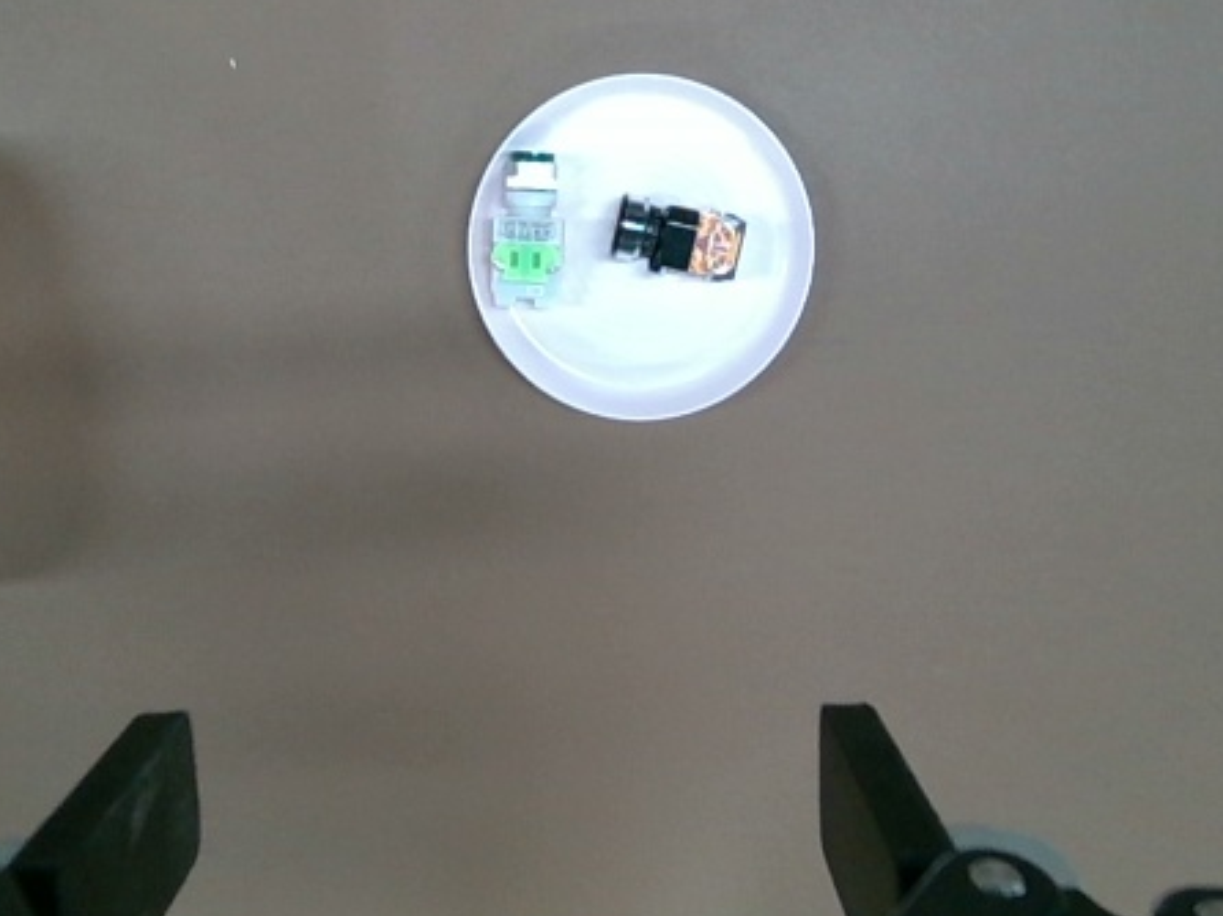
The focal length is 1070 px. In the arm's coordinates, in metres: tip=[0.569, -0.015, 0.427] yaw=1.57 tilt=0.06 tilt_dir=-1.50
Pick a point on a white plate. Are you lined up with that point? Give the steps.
White plate: at (634, 344)
Going straight down, the gripper lands at: (598, 355)
Gap right in the image ≈ 0.020 m
Gap up in the image ≈ 0.007 m
Image right, in the arm's axes = (cos(yaw), sin(yaw)) = (cos(1.57), sin(1.57)) = (0.001, 1.000)
Image up, in the arm's axes = (-sin(yaw), cos(yaw)) = (-1.000, 0.001)
Move = gap right × image right + gap up × image up = 0.020 × (0.001, 1.000) + 0.007 × (-1.000, 0.001) = (-0.007, 0.020) m
New position = tip + move = (0.569, -0.015) + (-0.007, 0.020) = (0.562, 0.005) m
Length of the move = √((-0.007)² + 0.020²) = 0.021 m
Lined up (within 0.02 m)? 0.021 ≥ 0.02, so no
